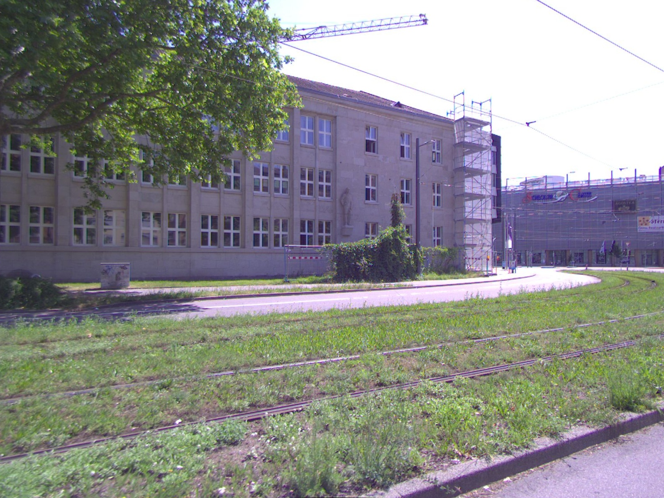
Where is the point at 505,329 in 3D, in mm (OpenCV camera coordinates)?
(2968, 1324, 6920)

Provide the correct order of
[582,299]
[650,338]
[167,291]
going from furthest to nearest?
[167,291], [582,299], [650,338]

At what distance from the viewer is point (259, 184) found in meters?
27.1

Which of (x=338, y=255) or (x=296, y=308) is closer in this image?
(x=296, y=308)

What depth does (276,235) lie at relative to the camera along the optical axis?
98.4 feet

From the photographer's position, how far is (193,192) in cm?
2463

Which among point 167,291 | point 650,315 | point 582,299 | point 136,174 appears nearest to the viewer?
point 650,315

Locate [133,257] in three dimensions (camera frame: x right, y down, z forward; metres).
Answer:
(-11.07, 0.44, 23.00)

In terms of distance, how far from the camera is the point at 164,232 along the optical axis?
24265 millimetres

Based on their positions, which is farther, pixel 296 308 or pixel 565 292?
pixel 565 292

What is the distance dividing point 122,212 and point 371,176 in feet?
60.6

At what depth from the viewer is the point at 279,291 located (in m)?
15.4

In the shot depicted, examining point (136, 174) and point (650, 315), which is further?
point (136, 174)

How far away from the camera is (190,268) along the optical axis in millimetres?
24453

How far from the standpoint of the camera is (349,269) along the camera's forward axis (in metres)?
23.4

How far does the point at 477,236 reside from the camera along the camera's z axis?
3381 cm

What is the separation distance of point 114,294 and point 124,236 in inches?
425

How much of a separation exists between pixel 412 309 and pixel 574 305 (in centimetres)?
478

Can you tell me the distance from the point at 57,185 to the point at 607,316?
79.6ft

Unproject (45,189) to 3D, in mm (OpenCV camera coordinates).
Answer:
(-14857, -2978, 21439)

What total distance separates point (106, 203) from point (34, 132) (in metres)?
4.83

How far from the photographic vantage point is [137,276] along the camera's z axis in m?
19.6

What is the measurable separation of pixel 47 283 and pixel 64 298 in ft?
3.39
